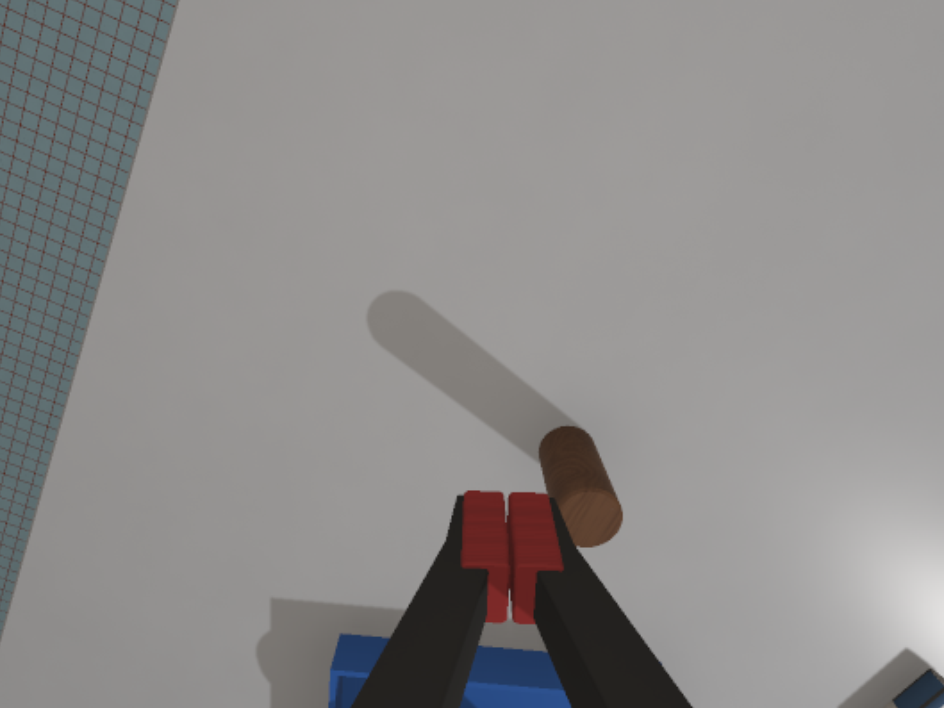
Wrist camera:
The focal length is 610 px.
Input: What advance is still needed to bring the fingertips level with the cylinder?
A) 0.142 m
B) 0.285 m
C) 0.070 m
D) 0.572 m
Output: C
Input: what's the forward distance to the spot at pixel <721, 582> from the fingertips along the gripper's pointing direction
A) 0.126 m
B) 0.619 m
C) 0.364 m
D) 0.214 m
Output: A
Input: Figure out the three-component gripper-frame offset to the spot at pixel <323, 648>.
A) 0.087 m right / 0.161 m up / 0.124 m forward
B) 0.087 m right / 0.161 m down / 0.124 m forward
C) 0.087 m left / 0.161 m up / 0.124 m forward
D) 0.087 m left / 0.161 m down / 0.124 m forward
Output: D
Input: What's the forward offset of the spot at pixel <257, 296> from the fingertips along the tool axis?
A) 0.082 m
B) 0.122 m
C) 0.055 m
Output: B
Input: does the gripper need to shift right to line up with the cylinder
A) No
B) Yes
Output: B
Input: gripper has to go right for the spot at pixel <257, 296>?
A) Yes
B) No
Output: B
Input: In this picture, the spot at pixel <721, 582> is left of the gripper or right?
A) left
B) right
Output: B
